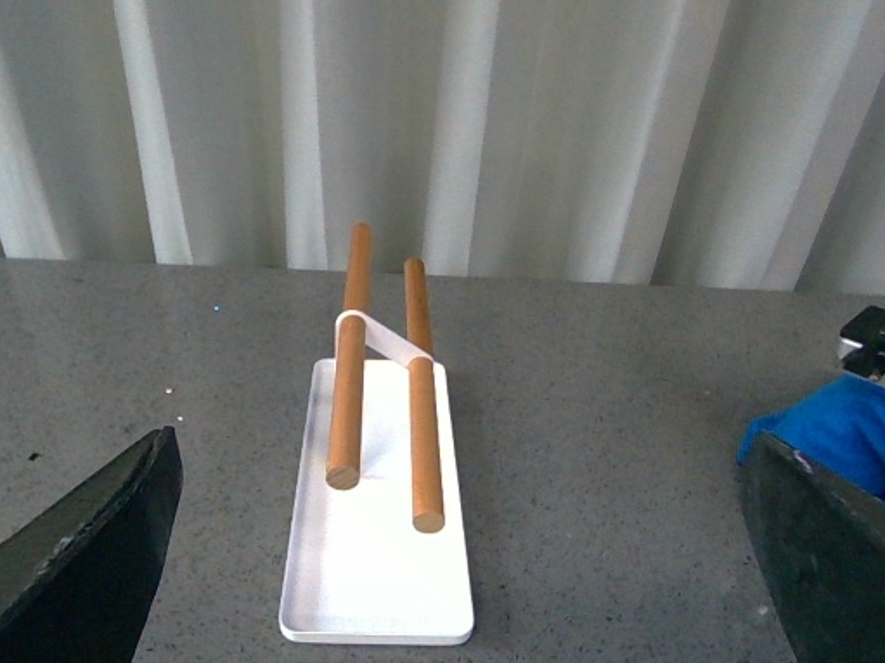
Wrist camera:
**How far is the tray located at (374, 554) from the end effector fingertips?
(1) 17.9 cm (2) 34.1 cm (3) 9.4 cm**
(2)

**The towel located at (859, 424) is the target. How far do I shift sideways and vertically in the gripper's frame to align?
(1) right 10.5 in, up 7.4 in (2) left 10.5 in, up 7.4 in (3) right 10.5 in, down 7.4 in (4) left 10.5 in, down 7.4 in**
(3)

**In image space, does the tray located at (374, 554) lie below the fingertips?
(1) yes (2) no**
(1)

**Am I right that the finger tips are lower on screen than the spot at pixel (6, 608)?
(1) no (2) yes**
(1)

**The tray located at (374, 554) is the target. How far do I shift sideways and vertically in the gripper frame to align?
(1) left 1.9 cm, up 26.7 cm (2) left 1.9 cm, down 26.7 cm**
(2)

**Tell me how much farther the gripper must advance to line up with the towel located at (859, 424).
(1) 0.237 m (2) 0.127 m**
(1)

